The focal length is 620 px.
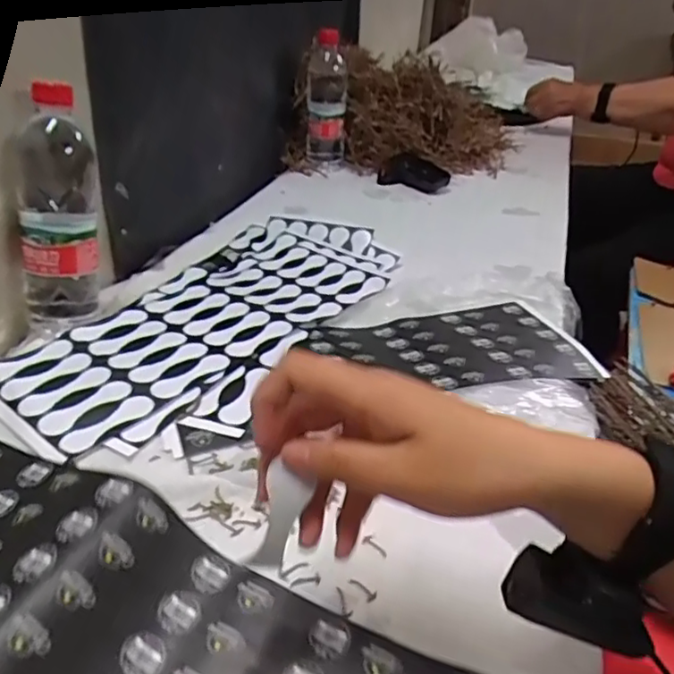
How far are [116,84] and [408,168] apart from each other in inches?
21.48

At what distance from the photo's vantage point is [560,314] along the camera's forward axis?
669 mm

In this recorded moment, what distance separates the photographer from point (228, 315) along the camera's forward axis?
605 mm

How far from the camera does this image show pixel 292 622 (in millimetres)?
346

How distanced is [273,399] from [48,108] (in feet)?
1.241

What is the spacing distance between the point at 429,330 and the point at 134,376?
0.287 metres

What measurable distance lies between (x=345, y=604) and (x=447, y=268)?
76.5cm

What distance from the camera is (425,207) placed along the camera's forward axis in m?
0.950

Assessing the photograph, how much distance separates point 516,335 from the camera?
620 millimetres

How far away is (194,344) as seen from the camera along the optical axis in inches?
21.82

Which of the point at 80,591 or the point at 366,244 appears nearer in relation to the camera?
the point at 80,591

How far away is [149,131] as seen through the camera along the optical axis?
691mm

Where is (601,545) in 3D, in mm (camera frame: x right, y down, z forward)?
(122, 97, 285)

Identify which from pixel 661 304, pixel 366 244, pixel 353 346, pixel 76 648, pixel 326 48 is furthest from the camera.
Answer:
pixel 661 304

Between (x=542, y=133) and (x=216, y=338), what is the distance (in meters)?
1.028

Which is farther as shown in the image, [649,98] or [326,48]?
[649,98]

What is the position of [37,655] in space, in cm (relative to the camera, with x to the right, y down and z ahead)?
(-14.5, 15.4, 29.8)

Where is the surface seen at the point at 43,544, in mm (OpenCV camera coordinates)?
(-163, 116, 342)

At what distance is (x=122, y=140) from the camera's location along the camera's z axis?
0.647 m

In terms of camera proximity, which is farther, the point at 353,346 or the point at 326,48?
the point at 326,48

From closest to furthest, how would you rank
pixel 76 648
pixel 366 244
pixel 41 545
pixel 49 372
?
1. pixel 76 648
2. pixel 41 545
3. pixel 49 372
4. pixel 366 244

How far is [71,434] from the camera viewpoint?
45.2cm

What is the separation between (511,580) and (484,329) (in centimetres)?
35.2
